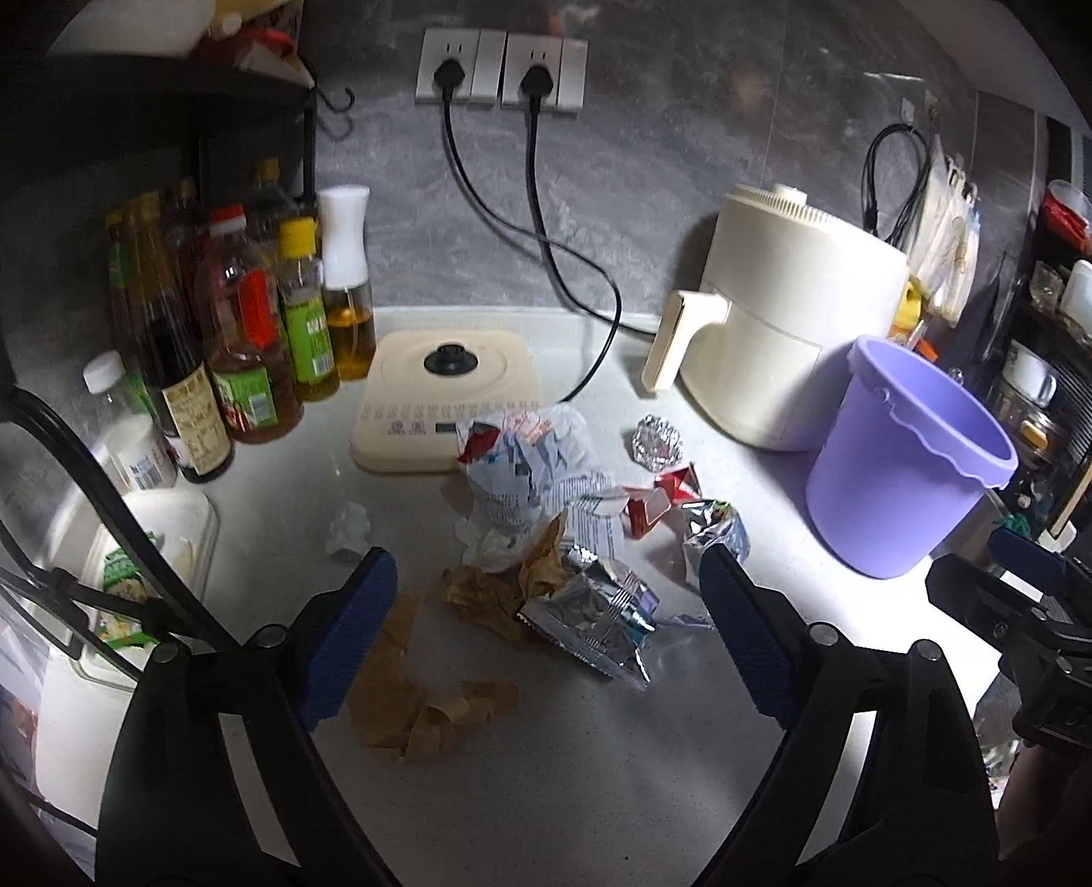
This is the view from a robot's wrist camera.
Query: Turn the photo upside down with a half-turn. Is the white tissue then to the right or left of the crumpled white printed wrapper?
Result: Right
Query: If someone said the white air fryer is to the right of the white tissue in this photo, would they be right?
Result: Yes
Query: Is the white air fryer closer to the image's right edge than to its left edge?
Result: Yes
